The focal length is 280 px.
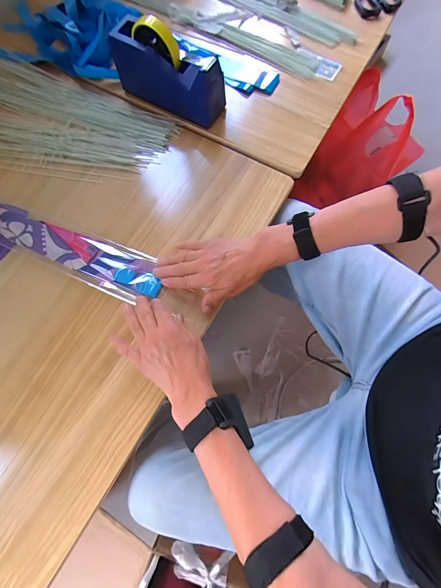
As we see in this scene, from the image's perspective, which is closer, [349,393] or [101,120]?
[349,393]

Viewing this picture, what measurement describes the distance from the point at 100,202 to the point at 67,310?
200mm

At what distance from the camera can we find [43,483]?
0.388 m

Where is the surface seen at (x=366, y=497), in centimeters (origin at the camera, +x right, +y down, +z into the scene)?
(17.0, 23.8, 32.9)

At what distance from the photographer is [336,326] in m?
0.484

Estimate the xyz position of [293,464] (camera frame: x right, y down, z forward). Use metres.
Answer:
(0.098, 0.230, 0.379)

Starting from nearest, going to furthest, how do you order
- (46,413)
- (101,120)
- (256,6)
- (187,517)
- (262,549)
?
(262,549)
(187,517)
(46,413)
(101,120)
(256,6)

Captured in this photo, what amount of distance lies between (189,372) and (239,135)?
0.442 m

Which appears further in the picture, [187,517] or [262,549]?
[187,517]

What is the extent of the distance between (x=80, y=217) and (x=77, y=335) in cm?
20.8

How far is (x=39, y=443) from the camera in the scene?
0.402m

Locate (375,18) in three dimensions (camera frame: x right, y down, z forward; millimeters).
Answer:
(322, -572, 583)

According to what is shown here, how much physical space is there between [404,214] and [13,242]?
565 millimetres

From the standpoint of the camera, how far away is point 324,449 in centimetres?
38.0

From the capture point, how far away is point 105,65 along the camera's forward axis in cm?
57.6

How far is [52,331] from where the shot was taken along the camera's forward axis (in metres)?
0.441

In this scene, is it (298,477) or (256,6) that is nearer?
(298,477)

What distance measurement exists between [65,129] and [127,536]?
0.769m

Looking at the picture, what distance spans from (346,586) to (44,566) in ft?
1.229

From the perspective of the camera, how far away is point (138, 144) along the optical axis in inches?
20.95

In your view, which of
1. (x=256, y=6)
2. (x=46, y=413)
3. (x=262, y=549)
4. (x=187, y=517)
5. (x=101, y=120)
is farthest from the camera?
(x=256, y=6)

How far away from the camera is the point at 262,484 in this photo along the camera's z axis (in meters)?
0.269

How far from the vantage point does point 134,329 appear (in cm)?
39.3
